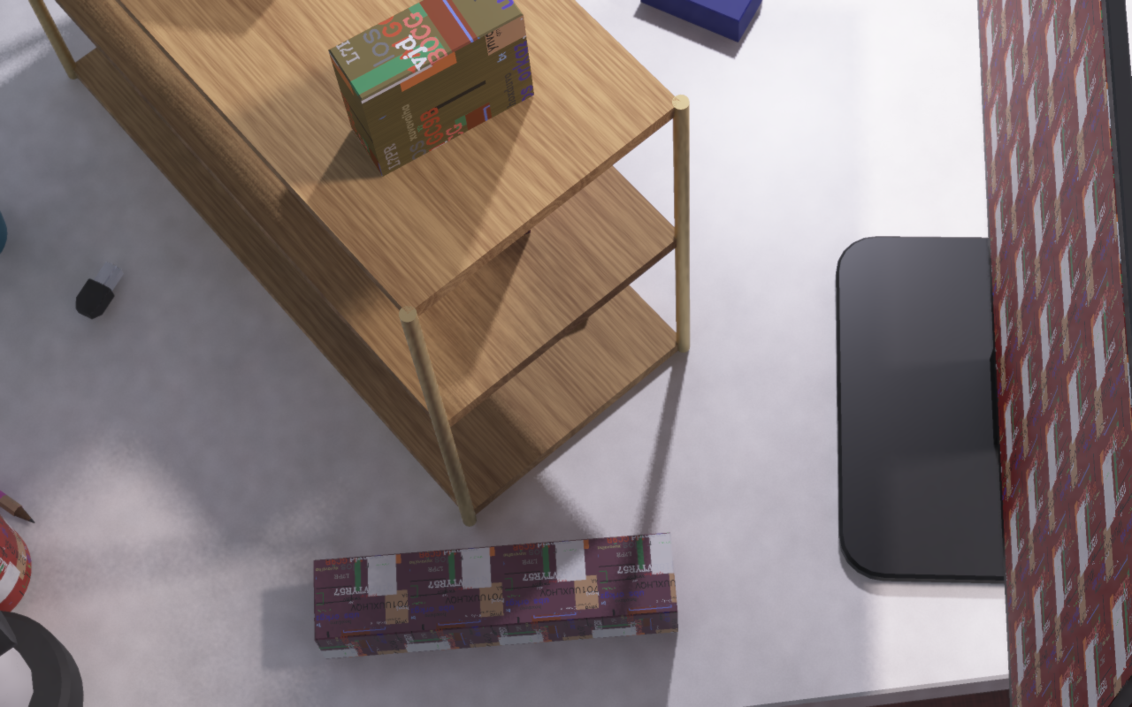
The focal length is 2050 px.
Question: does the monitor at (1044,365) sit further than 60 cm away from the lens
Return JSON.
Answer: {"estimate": true}

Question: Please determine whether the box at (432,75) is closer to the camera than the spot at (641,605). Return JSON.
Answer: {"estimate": true}

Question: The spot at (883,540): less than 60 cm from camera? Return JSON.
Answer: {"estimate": false}

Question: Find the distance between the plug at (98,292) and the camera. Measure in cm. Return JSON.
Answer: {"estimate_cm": 127.4}

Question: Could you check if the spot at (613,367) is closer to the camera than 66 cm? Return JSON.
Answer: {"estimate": false}

